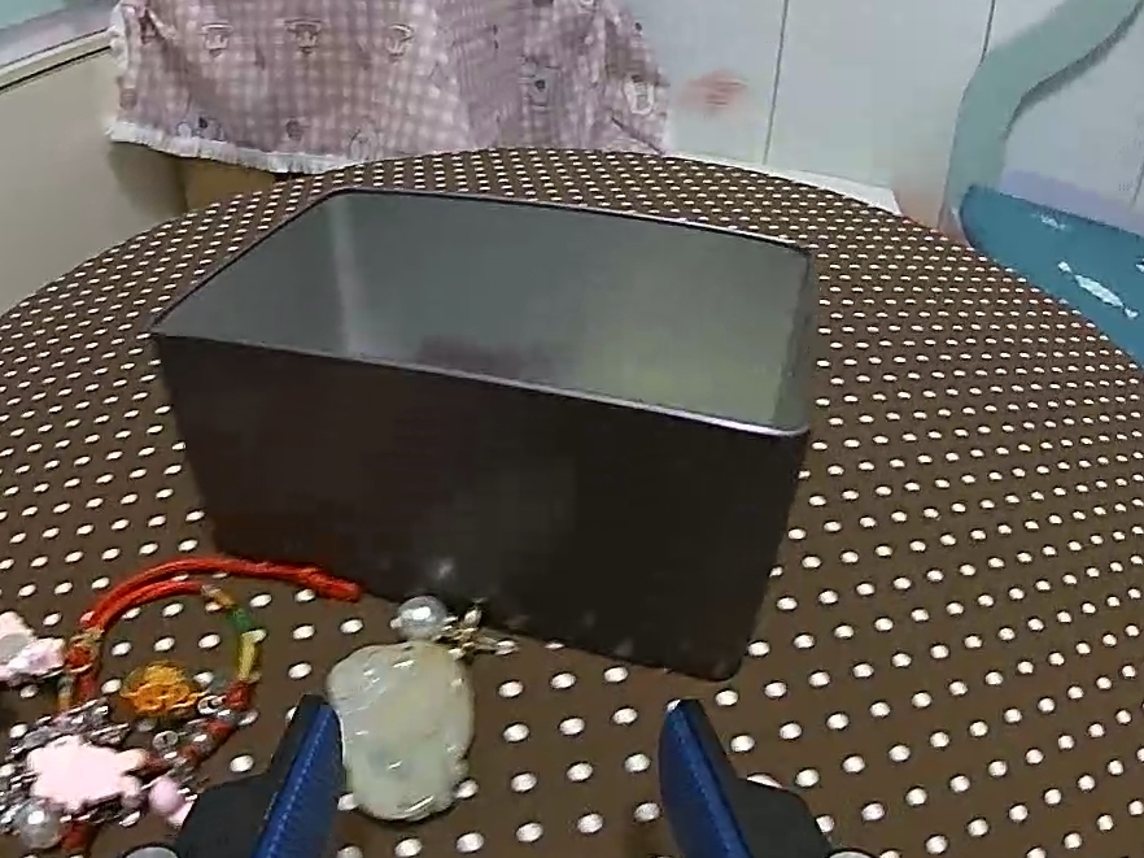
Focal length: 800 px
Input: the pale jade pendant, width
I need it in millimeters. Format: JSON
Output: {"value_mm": 32}
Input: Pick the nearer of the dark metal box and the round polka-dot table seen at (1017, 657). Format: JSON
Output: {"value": "dark metal box"}
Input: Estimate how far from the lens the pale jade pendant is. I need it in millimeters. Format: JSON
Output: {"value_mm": 158}
